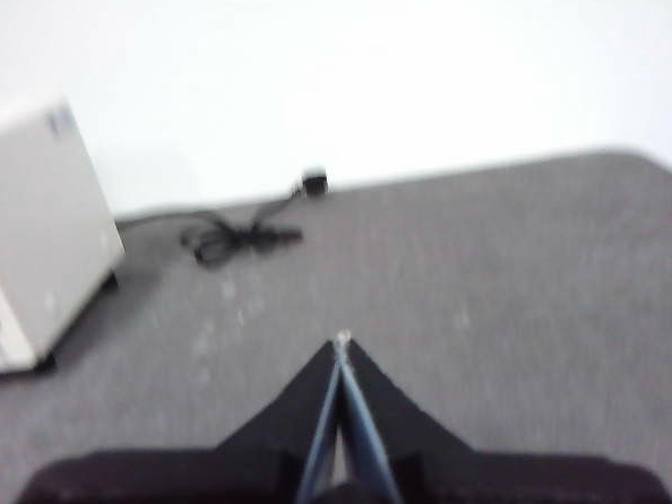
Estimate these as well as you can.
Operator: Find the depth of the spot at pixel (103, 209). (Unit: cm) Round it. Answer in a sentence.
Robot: Relative to the camera, the spot at pixel (103, 209) sits at a depth of 56 centimetres.
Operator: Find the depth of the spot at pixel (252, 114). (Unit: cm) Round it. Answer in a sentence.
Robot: Relative to the camera, the spot at pixel (252, 114) sits at a depth of 73 centimetres.
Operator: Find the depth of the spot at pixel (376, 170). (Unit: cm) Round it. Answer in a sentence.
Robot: Relative to the camera, the spot at pixel (376, 170) sits at a depth of 77 centimetres.
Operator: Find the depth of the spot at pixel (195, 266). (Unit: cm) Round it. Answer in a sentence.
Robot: Relative to the camera, the spot at pixel (195, 266) sits at a depth of 61 centimetres.
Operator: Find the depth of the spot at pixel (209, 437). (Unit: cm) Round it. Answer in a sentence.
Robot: Relative to the camera, the spot at pixel (209, 437) sits at a depth of 36 centimetres.
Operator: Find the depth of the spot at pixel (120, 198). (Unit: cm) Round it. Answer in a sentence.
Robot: Relative to the camera, the spot at pixel (120, 198) sits at a depth of 79 centimetres.
